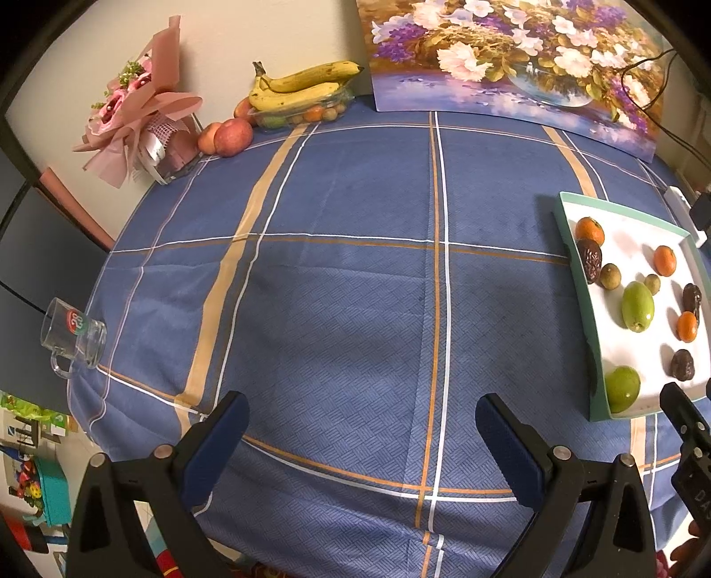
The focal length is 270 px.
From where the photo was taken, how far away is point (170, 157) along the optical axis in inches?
14.80

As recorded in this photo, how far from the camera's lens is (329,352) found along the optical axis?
220 millimetres

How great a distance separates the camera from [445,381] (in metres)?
0.194

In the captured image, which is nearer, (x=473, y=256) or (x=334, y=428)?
(x=334, y=428)

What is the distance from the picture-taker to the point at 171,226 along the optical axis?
353 millimetres

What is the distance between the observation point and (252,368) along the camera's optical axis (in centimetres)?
22.7

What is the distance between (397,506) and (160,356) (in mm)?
287

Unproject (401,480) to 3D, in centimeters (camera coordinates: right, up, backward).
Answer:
(3.0, -12.0, -16.8)

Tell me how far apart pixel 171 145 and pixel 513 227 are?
0.565 metres

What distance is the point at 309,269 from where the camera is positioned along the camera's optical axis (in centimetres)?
25.8

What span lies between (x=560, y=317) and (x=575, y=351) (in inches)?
1.33

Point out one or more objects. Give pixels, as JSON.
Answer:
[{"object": "pink bouquet", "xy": [133, 116]}, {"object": "glass mug", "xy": [73, 334]}]

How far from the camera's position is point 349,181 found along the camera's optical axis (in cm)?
30.0

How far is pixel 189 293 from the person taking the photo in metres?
0.278

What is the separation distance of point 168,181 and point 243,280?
41.5 centimetres

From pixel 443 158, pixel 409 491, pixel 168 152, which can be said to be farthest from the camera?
pixel 168 152

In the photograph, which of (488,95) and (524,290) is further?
(488,95)

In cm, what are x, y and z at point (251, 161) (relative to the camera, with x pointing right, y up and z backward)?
(-17.7, 24.8, -37.3)
